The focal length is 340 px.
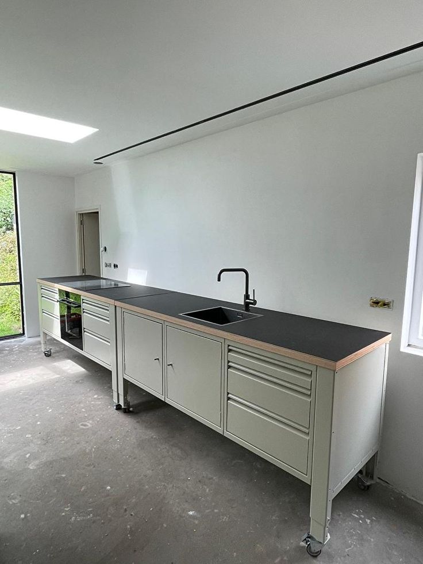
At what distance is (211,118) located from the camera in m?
2.75

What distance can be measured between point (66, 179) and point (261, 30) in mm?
4595

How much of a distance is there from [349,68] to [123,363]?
271 centimetres

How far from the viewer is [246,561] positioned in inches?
63.3

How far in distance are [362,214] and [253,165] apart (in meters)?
1.04

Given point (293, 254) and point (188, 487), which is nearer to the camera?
point (188, 487)

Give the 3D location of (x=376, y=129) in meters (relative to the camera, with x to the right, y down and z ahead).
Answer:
(1.02, -0.94, 2.09)

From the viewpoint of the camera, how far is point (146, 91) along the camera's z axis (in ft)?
7.35

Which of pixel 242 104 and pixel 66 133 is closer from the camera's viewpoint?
pixel 242 104

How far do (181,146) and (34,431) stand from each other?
2.90 m

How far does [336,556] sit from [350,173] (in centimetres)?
215

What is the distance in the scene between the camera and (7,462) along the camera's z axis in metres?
2.30

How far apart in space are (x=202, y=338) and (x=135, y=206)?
252cm

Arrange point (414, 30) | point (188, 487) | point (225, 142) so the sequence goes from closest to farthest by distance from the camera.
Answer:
point (414, 30), point (188, 487), point (225, 142)

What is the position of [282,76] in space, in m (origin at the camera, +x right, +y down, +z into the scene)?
(0.42, -1.22, 2.01)

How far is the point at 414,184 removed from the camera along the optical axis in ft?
6.42

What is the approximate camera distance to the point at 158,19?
1.49 meters

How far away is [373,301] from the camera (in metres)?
2.15

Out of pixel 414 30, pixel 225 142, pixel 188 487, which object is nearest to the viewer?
pixel 414 30

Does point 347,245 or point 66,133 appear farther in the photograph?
point 66,133

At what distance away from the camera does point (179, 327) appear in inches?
94.4

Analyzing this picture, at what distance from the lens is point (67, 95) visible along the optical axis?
2.32m

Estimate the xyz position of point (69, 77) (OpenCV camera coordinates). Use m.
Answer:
(-0.86, -1.24, 2.06)
